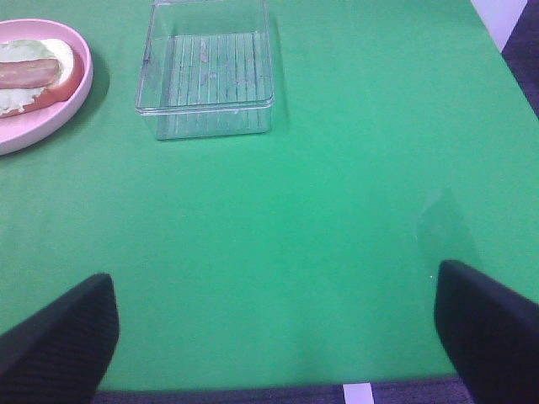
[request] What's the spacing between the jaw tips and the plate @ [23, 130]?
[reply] 41.6 centimetres
